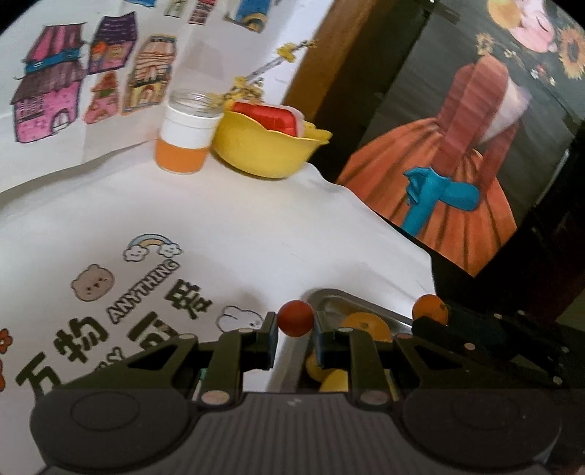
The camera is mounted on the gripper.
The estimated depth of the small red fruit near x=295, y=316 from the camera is 16 cm.
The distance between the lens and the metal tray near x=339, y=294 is 28 cm.
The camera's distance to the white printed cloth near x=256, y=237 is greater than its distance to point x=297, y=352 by 11 cm.
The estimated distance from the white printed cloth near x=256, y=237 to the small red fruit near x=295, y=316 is 18 cm.
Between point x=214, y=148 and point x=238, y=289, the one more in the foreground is point x=238, y=289.
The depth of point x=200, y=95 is 32 cm.
